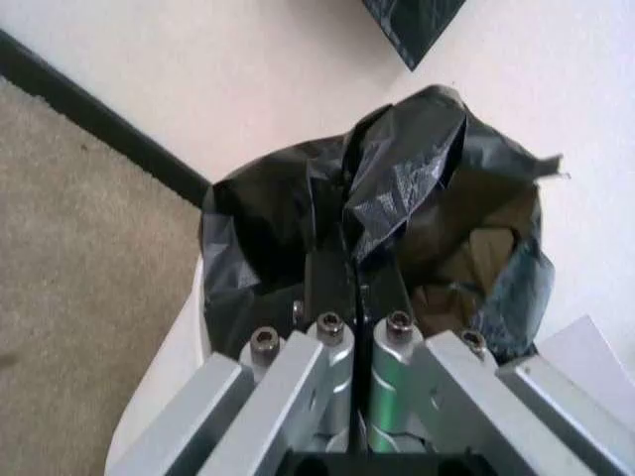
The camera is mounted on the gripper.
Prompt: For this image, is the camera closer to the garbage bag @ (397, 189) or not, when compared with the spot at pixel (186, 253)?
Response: yes

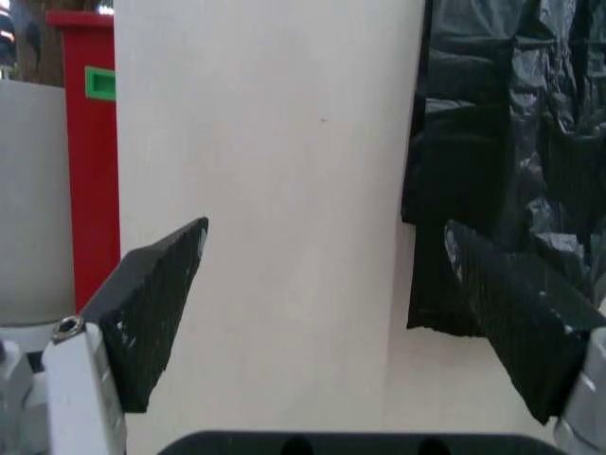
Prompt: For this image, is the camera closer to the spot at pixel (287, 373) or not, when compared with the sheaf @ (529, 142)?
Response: no

